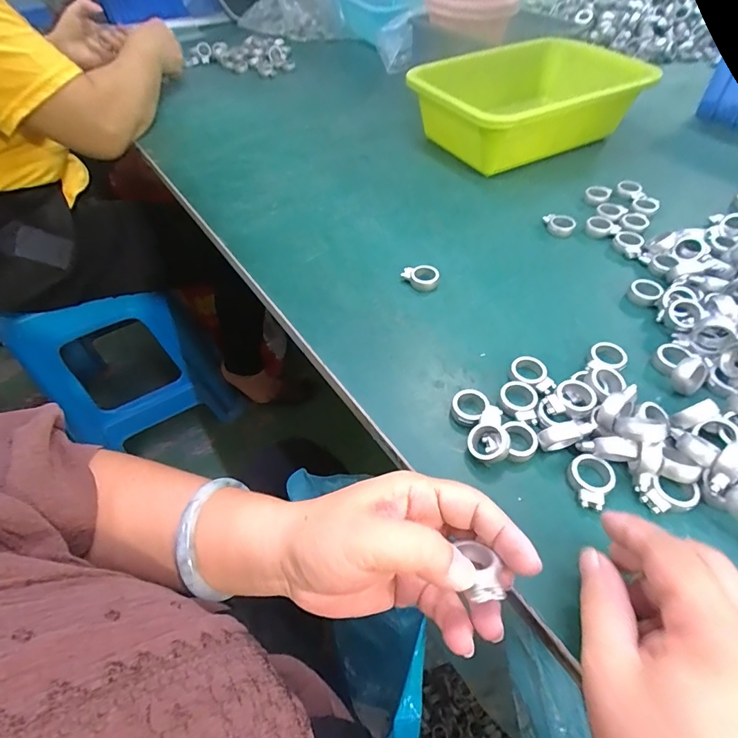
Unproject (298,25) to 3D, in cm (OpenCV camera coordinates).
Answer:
(-15.7, -77.3, 95.6)

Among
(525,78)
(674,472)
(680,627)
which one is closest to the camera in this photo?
(680,627)

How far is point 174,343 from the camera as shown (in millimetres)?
922

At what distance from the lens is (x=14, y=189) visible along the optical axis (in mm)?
623

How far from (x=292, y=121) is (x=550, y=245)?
0.432m

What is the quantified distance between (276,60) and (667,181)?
0.711 metres

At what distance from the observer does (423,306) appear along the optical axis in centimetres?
38.1

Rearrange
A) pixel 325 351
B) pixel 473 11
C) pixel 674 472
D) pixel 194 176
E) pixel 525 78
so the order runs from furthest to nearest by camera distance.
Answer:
pixel 473 11
pixel 525 78
pixel 194 176
pixel 325 351
pixel 674 472

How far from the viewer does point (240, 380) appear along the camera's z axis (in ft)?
3.698

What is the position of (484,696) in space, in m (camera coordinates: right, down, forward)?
(0.149, 0.423, 0.550)

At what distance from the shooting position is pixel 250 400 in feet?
3.846

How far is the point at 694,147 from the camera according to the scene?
555 mm

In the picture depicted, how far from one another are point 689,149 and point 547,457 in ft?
1.754

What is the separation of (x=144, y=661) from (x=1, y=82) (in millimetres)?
592

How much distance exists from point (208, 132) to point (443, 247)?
0.394m

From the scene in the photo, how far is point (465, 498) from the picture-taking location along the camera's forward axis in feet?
0.703

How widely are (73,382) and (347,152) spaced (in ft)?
2.450

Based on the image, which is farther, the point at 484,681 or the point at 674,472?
the point at 484,681

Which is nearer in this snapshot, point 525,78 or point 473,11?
point 525,78

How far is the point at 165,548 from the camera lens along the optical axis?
24.3cm

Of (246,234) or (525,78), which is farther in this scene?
(525,78)

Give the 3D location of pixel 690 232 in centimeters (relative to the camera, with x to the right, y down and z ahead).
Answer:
(30.1, -12.8, 39.8)

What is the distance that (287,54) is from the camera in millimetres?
841
